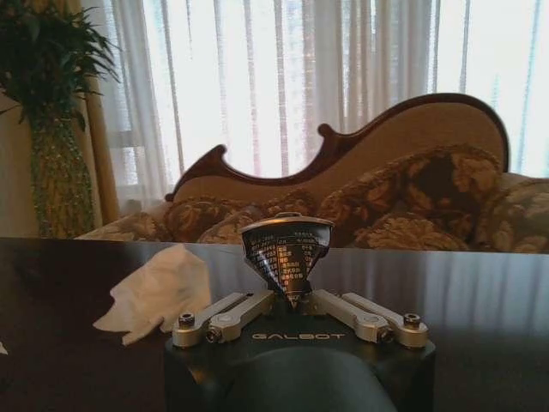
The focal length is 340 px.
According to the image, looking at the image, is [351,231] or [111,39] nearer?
[351,231]

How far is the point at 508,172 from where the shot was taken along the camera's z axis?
1.457m

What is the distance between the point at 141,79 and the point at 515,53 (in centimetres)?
240.8

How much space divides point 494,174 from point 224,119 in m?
1.686

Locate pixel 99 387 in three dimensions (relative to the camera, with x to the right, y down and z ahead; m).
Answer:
(-0.118, 0.124, 0.229)

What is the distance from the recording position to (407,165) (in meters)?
1.354

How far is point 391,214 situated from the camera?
1332 millimetres

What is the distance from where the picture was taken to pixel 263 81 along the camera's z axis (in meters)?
2.249

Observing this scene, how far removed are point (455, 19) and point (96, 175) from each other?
2.649m

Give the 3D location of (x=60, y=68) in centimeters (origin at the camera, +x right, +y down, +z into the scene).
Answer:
(-109.1, -72.5, 172.7)

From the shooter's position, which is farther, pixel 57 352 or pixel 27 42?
pixel 27 42

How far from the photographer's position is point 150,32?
234.2cm

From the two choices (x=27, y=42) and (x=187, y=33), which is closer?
(x=27, y=42)

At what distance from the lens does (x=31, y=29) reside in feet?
4.862

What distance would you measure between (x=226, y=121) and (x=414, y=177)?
56.86 inches

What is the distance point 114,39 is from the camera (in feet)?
7.931

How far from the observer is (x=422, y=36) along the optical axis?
2008mm

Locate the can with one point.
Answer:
(286, 247)
